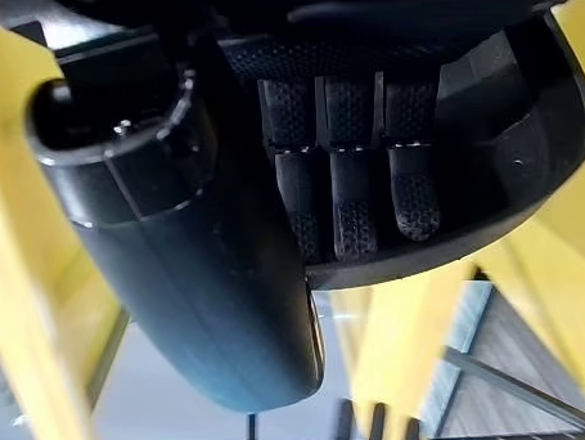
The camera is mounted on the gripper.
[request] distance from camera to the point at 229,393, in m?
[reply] 0.084 meters.
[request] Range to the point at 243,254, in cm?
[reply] 6.4 centimeters.
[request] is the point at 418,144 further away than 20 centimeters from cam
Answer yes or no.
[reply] No.
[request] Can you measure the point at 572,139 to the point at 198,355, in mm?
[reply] 110 millimeters.
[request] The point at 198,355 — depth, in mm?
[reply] 76 millimeters.
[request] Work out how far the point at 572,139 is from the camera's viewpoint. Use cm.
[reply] 10.4 centimeters.
